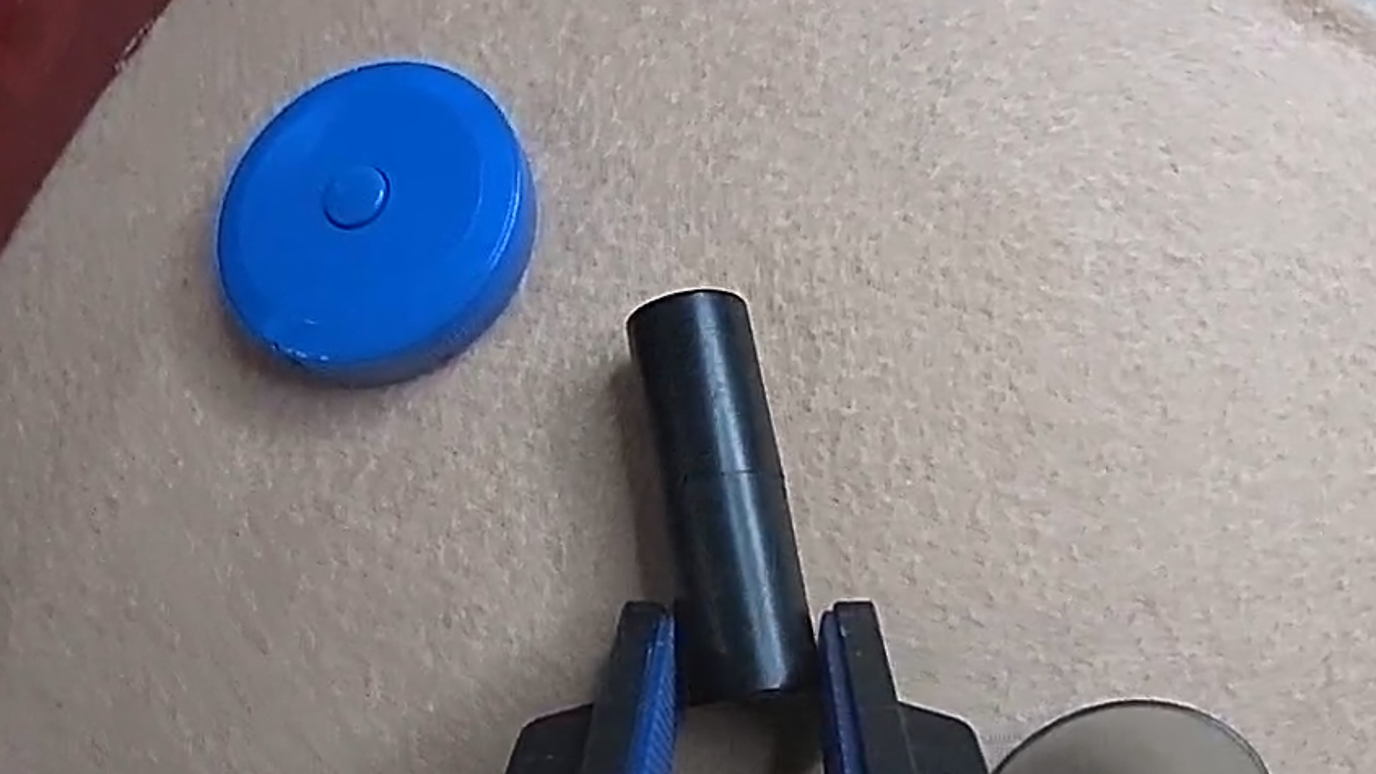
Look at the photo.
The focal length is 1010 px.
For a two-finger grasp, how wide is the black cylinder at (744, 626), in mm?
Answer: Approximately 15 mm
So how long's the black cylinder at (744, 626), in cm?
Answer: Approximately 5.3 cm
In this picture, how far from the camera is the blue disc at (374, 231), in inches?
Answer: Approximately 5.3 in
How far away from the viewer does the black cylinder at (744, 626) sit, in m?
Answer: Approximately 0.119 m
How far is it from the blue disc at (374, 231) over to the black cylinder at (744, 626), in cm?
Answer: Approximately 7.5 cm
